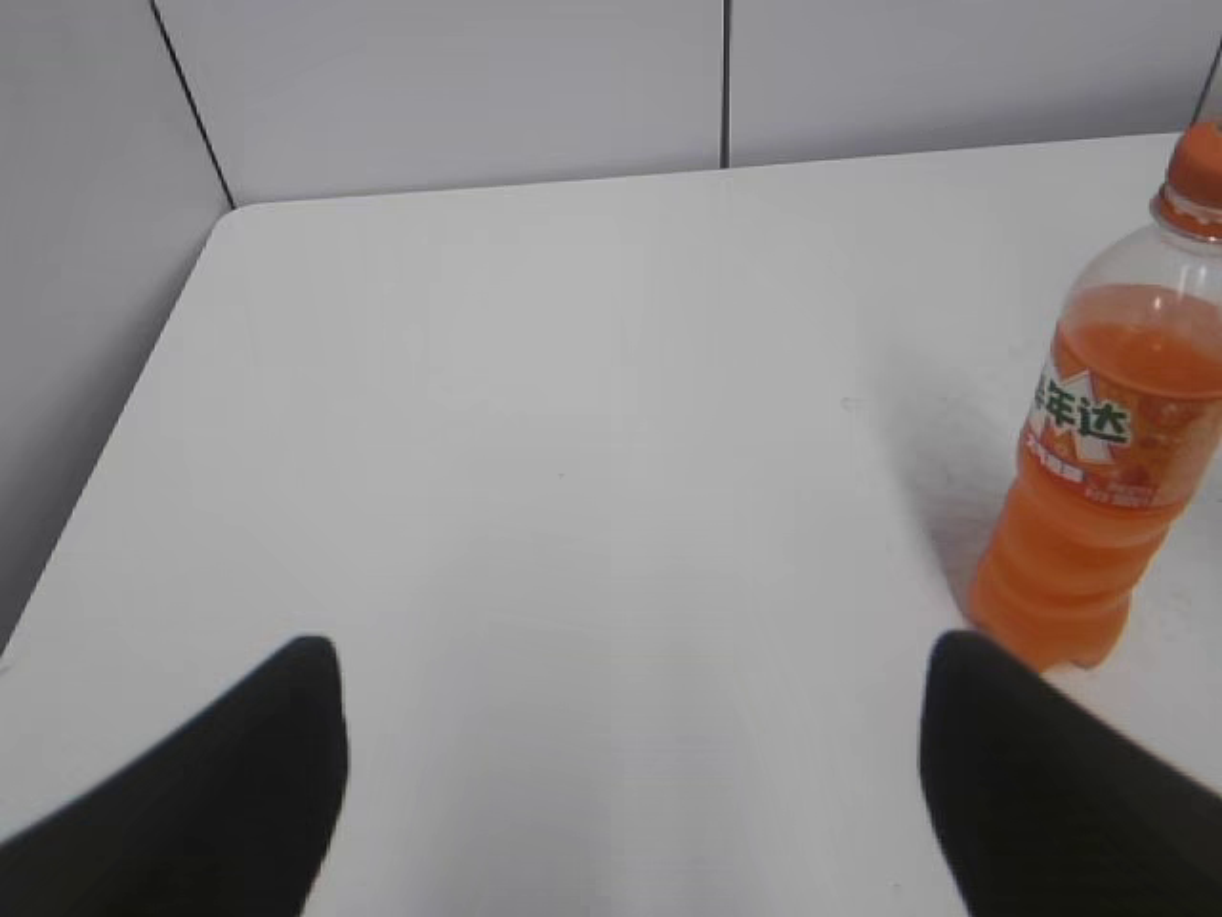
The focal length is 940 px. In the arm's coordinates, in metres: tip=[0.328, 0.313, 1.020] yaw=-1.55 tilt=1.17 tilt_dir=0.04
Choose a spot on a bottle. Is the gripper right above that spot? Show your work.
Bottle: pixel (1110, 478)
Where the gripper would land: below the picture
Error right in the picture ≈ 0.168 m
Error up in the picture ≈ 0.169 m
Picture right, in the arm's axes = (cos(yaw), sin(yaw)) = (cos(-1.55), sin(-1.55)) = (0.021, -1.000)
Picture up, in the arm's axes = (-sin(yaw), cos(yaw)) = (1.000, 0.021)
Move = error right · picture right + error up · picture up = 0.168 · (0.021, -1.000) + 0.169 · (1.000, 0.021) = (0.173, -0.164) m
Target = tip + move = (0.328, 0.313) + (0.173, -0.164) = (0.501, 0.149) m
Distance to move = √(0.173² + (-0.164)²) = 0.238 m
Lined up (within 0.02 m)? 0.238 ≥ 0.02, so no
